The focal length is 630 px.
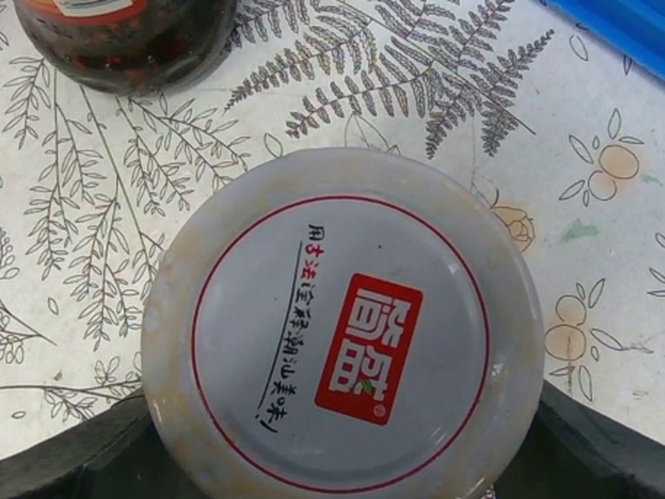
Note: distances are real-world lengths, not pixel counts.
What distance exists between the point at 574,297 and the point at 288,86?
4.43 inches

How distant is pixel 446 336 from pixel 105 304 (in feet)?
0.441

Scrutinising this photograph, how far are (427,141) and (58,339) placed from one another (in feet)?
0.425

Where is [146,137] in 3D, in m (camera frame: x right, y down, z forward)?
(-0.060, -0.036, 0.207)

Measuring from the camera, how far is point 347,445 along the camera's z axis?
0.288 ft

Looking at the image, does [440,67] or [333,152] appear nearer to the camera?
[333,152]

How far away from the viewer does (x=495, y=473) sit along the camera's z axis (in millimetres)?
89

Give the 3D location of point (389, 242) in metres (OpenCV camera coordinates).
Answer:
(0.009, -0.001, 0.094)

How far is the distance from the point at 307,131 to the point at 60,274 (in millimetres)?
89

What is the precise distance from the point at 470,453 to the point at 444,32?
161 mm

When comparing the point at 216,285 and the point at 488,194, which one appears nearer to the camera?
the point at 216,285

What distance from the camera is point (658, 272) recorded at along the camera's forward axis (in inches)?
7.47

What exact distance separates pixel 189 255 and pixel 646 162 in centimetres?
16.2

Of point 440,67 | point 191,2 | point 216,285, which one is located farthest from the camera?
point 440,67

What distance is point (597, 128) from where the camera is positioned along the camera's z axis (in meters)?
0.202

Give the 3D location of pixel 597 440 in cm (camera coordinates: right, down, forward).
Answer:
(3.8, 2.7, 8.7)

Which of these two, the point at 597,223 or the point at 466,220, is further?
the point at 597,223

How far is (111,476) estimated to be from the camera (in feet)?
0.274

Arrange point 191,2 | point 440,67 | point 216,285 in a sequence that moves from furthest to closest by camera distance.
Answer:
point 440,67 > point 191,2 > point 216,285

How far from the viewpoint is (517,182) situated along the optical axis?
0.198m

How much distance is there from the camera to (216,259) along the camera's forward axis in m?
0.095

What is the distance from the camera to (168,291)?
0.314ft

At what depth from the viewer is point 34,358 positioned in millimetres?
191
